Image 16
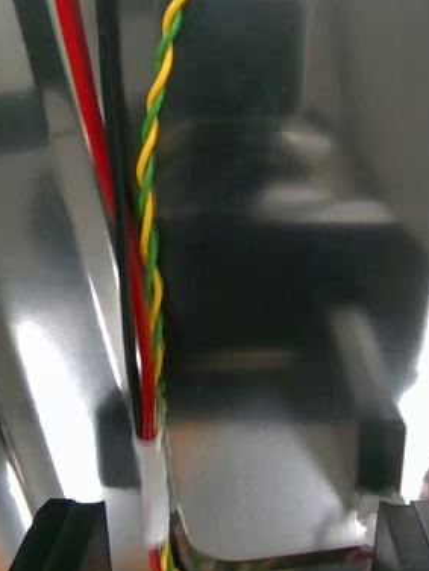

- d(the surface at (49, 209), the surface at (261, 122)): 3.5 cm.
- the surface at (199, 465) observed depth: 11.2 cm.
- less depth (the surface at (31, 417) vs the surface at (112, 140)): The surface at (112, 140).
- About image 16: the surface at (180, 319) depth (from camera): 9.9 cm.
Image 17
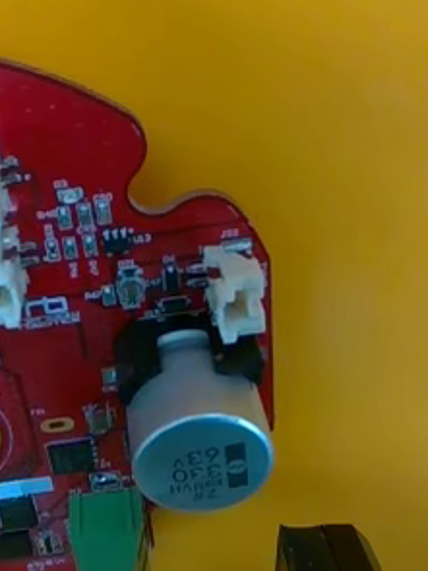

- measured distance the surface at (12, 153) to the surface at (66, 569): 7.2 cm.
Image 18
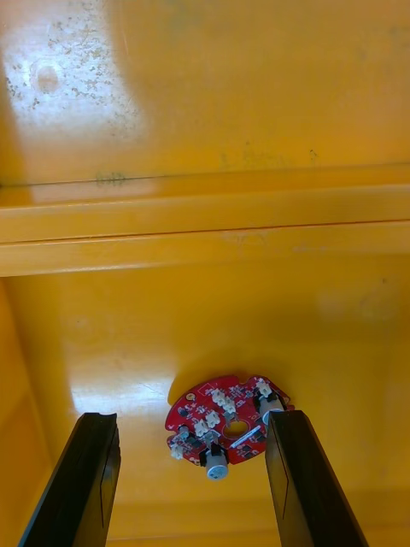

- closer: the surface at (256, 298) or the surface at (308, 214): The surface at (308, 214).
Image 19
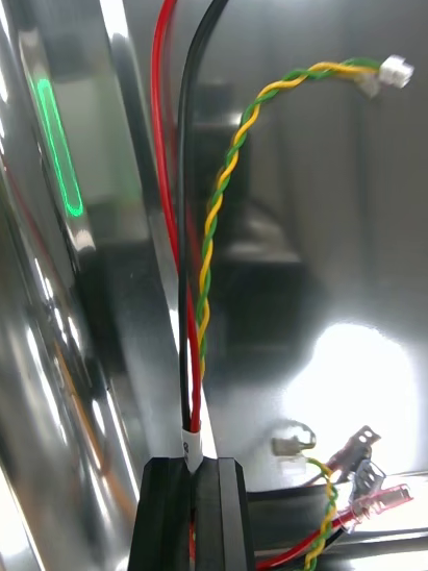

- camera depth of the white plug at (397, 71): 9.4 cm.
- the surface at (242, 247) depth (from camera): 10.8 cm.
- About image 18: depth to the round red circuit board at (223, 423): 24.1 cm.
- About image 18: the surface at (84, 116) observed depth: 18.7 cm.
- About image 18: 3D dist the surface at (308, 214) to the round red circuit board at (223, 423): 17.0 cm.
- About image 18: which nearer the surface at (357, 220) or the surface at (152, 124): The surface at (357, 220).
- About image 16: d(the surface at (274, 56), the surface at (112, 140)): 2.6 cm.
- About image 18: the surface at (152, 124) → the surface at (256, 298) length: 12.6 cm.
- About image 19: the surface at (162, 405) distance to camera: 12.3 cm.
